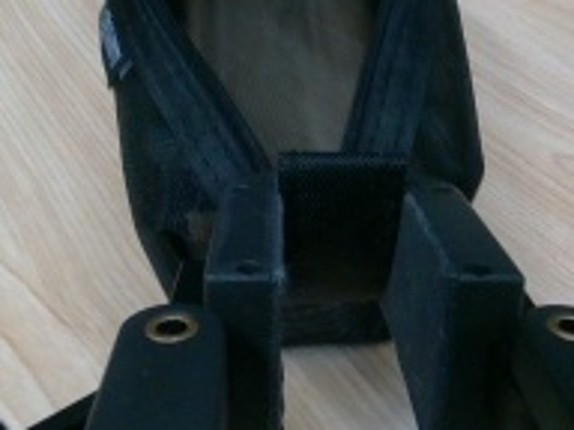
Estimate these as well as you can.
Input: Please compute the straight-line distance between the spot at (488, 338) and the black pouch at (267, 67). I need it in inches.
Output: Roughly 6.4 in.
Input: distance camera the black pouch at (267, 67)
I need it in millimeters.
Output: The camera is 223 mm from the black pouch at (267, 67).
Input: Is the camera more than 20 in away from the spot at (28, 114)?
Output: No.
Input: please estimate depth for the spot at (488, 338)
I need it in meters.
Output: Estimated at 0.078 m.
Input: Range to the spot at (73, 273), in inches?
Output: 7.2 in or so.
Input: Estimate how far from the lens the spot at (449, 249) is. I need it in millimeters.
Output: Close to 81 mm.
